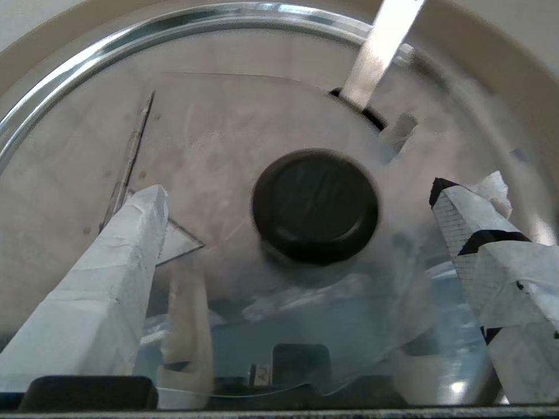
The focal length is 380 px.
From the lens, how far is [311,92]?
17.8 centimetres

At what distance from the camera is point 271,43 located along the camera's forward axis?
186 mm

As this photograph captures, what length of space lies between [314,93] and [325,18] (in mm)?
41

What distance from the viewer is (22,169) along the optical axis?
0.160m

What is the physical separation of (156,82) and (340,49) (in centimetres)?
9.1

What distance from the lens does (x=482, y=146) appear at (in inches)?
6.44

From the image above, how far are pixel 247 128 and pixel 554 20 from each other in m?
0.171

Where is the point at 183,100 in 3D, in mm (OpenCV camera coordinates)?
(-45, -51, 174)

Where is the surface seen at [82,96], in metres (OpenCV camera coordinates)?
(-0.093, -0.053, 0.174)

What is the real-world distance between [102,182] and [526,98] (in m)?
0.194

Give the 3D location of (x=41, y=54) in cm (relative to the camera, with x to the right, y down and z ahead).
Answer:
(-11.6, -7.6, 17.9)

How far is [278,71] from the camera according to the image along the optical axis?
0.596 feet

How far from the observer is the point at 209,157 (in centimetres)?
16.1

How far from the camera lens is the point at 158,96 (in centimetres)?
17.5

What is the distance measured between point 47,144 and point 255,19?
4.57 inches

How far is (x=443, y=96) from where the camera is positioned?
17.5 cm

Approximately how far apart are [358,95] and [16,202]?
157 millimetres

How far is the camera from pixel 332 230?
0.130 meters
